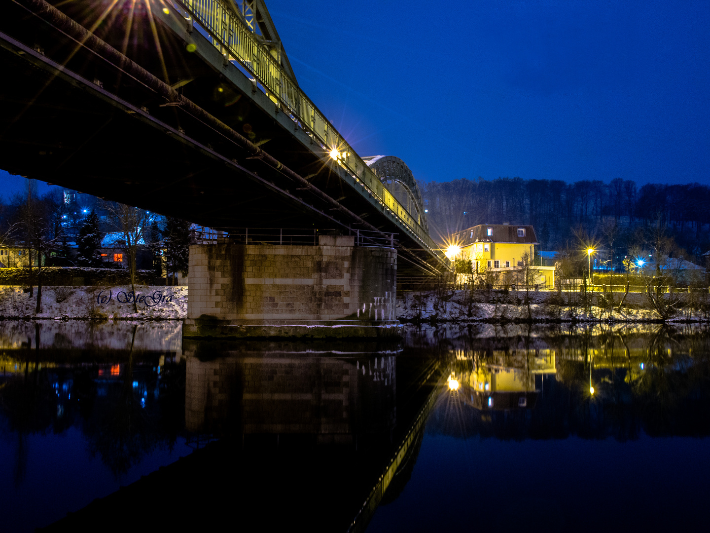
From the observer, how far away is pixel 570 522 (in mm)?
4870

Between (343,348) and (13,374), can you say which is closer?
(13,374)

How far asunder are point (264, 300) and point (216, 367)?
7660mm

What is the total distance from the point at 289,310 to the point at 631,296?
39.3 m

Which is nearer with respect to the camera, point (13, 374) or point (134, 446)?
point (134, 446)

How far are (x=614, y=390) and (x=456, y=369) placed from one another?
4441 mm

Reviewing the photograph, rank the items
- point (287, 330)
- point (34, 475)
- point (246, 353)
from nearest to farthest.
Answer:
point (34, 475), point (246, 353), point (287, 330)

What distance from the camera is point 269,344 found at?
805 inches

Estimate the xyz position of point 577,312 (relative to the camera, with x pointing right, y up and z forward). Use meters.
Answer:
(19.54, -4.05, 43.36)

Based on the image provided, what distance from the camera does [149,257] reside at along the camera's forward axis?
59751mm

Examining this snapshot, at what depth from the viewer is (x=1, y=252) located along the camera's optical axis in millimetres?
58195

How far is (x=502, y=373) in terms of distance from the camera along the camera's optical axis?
14288 millimetres

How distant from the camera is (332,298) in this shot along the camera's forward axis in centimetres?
2169

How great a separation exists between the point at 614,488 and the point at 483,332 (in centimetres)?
2601

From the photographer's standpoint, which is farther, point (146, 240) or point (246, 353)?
point (146, 240)

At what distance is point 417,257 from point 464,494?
37.1 meters

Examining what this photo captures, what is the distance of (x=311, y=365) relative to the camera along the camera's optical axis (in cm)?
1465

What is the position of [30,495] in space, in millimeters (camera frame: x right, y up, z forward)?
(-3571, -2513, 5375)

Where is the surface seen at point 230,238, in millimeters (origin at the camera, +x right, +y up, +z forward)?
(-6303, 1411, 24914)

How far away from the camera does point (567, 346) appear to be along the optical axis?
22523 mm

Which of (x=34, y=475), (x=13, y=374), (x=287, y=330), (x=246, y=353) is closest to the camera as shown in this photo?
(x=34, y=475)

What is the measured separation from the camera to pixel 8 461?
6405 millimetres

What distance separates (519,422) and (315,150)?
402 inches
